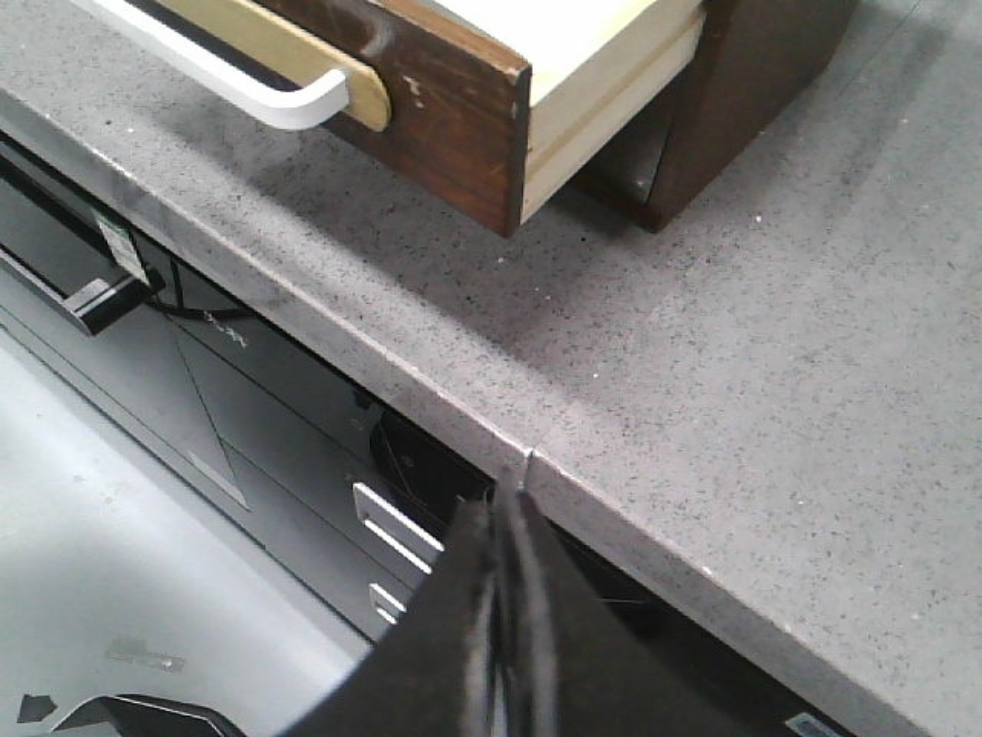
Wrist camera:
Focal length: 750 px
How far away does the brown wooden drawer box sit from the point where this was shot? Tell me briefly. Somewhere near 26.3 centimeters.
